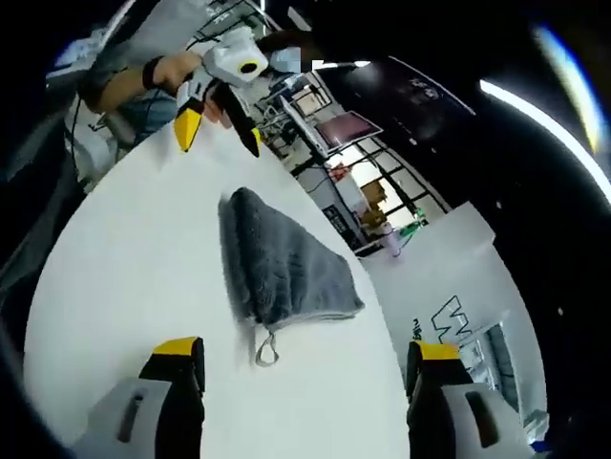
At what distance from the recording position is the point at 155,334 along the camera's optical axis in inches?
3.78

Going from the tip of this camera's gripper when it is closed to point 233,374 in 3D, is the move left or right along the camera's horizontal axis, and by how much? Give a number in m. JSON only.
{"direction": "left", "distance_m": 0.072}

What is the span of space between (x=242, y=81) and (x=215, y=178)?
6.12 inches

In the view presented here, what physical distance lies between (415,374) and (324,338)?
25.6cm

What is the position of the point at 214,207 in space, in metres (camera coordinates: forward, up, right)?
(0.221, 0.046, -0.111)

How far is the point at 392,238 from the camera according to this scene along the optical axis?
94.88 inches

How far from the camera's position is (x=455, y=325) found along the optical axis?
210.3 centimetres

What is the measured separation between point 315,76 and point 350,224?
16.899 feet

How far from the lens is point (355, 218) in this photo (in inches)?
99.30

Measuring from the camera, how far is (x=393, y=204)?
12.975ft

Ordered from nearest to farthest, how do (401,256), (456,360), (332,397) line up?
(456,360) → (332,397) → (401,256)

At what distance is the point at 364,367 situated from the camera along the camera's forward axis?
409mm

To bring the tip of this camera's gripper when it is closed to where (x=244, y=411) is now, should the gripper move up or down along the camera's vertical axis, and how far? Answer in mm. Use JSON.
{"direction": "down", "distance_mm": 81}

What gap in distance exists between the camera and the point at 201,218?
0.633ft

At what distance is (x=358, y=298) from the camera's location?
45.4 cm

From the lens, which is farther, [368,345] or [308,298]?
[368,345]

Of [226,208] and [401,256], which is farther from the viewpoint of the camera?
[401,256]

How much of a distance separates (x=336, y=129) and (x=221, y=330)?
2.828 feet

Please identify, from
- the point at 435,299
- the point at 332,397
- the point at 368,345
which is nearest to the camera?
the point at 332,397

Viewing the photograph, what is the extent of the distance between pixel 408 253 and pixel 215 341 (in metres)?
3.068

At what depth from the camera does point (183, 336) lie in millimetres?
116

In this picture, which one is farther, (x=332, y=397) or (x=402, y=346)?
(x=402, y=346)

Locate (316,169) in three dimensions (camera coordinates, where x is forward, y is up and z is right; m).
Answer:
(2.549, 1.019, 0.130)

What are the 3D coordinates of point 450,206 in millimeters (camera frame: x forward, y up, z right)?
(3181, 792, 2823)

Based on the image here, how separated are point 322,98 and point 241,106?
6.189 m

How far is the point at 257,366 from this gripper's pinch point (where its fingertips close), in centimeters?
9.0

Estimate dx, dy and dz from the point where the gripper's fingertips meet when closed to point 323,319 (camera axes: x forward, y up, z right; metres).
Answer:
(0.216, -0.076, 0.018)
